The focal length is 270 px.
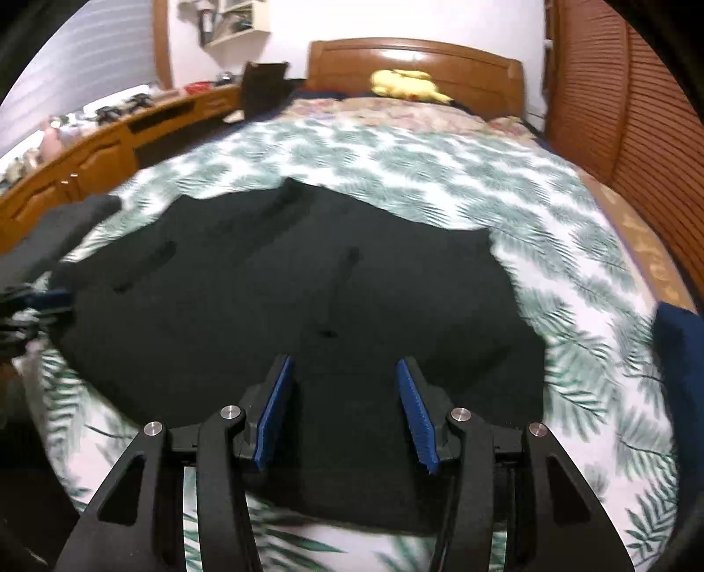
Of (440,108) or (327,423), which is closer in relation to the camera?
(327,423)

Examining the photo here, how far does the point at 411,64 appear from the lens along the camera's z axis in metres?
1.196

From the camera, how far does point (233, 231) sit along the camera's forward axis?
25.7cm

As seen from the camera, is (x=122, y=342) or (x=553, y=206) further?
(x=553, y=206)

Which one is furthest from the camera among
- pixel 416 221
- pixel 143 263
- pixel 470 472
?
pixel 416 221

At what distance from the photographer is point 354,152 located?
564mm

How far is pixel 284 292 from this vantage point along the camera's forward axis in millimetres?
182

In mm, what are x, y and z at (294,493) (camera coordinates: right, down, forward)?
(-21, 87, 92)

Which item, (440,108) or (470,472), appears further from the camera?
(440,108)

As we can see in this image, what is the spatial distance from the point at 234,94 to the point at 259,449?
206.3 centimetres

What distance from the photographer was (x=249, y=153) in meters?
0.586

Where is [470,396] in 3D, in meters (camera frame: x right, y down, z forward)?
(0.067, 0.055, 0.124)

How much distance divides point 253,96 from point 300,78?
0.650 meters

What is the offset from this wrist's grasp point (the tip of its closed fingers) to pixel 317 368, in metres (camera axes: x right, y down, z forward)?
(-0.014, 0.003, 0.007)

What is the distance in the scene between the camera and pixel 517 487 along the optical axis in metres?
0.051

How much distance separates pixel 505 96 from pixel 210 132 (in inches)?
74.01

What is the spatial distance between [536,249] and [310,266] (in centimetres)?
28.8

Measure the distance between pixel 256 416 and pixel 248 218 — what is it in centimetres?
24.3

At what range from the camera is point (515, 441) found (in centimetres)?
6.3

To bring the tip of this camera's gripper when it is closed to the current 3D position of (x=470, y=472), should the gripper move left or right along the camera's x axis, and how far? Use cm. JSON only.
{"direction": "right", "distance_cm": 3.0}

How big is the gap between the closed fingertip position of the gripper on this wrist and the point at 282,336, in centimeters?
4.5

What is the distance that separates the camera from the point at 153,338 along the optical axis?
5.95 inches

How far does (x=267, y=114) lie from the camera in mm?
1161

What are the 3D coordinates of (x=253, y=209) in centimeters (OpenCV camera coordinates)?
(-10.4, -9.6, 28.9)

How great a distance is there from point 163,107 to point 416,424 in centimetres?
167.8

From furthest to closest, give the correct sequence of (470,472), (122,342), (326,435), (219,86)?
(219,86) → (122,342) → (326,435) → (470,472)

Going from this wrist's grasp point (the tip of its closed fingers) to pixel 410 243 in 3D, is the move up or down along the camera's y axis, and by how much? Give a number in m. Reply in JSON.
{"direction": "up", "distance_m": 0.080}
